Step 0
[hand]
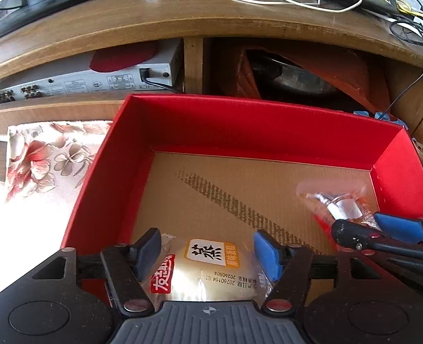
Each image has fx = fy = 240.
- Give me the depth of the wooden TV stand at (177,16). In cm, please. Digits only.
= 18.4
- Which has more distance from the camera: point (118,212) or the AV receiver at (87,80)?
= AV receiver at (87,80)
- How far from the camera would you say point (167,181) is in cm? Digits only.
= 23.1
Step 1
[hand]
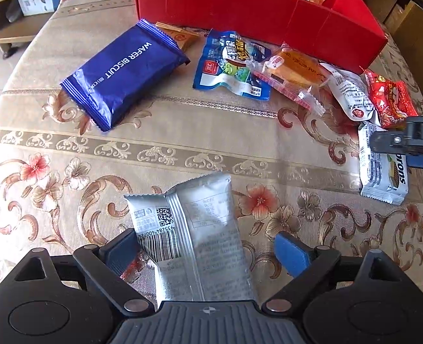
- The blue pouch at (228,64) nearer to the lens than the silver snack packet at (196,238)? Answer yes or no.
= No
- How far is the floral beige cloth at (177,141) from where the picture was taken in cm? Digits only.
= 18.2
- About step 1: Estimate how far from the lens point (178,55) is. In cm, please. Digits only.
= 19.2
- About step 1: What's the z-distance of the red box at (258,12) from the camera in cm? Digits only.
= 20.8
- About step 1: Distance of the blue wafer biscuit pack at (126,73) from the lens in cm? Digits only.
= 18.3
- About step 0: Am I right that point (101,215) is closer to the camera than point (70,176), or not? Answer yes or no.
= Yes
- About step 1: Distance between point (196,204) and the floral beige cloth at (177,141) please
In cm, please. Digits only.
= 6.2
